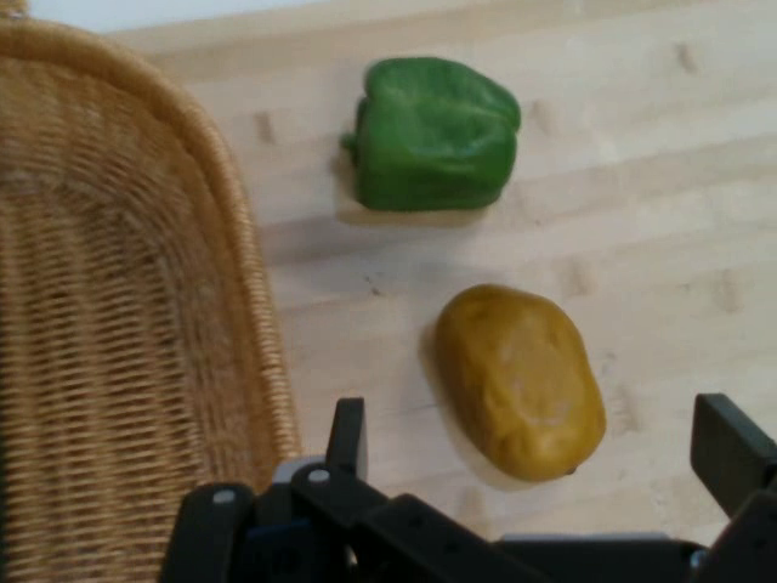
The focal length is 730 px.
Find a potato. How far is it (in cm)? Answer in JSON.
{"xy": [519, 380], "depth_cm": 32.1}
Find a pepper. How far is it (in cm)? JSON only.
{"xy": [434, 135], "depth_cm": 34.6}
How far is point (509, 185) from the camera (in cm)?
41.3
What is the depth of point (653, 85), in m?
0.443
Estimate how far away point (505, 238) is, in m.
0.401
